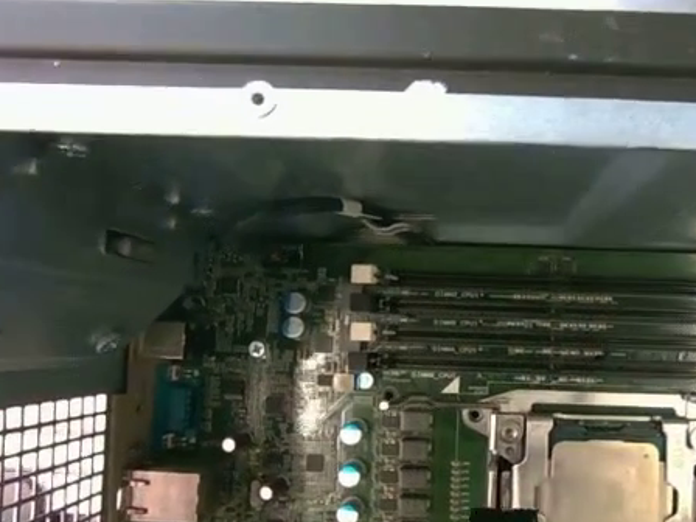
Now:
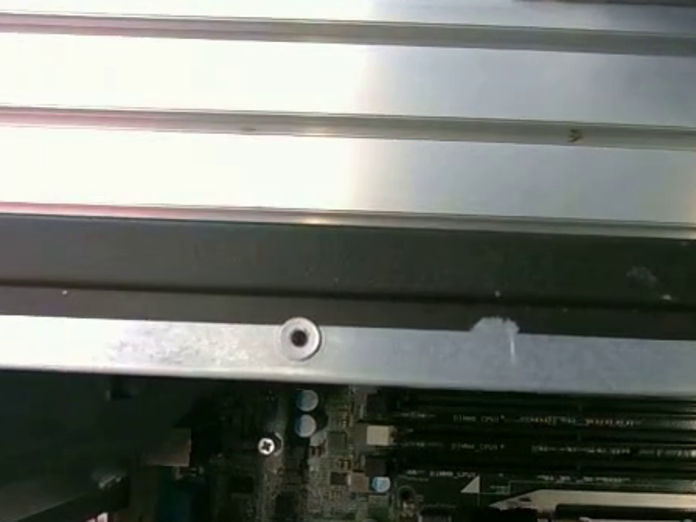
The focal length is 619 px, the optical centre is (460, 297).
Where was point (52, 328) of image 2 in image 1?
[45, 95]
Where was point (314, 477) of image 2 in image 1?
[302, 379]
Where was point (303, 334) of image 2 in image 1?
[261, 96]
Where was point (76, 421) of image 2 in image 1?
[73, 263]
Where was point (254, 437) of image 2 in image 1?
[245, 341]
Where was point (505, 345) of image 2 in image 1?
[435, 104]
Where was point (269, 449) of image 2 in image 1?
[259, 352]
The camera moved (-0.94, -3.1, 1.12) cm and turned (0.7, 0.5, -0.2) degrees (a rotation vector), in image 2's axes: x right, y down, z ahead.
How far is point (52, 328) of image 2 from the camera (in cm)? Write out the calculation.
In image 1: (45, 95)
Lens distortion: too large to triangulate
Depth by eye ≈ 7.3 cm
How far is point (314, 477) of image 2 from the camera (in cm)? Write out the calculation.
In image 1: (302, 379)
Lens distortion: small
With the camera's turn undone = (302, 379) rotated by (-0.7, -0.5, 0.2) degrees = (296, 386)
Disparity in y = 386 - 477 = -91 px
Pixels from centre = 386 - 297 = 89 px
Depth = (focal length × move down - pixels from centre × move ahead) / disparity = (619 × (-3.1) - 89 × 1.12) / (-91) = (-1918.9 - 99.68) / (-91) = -2018.58 / (-91) = 22.2 cm
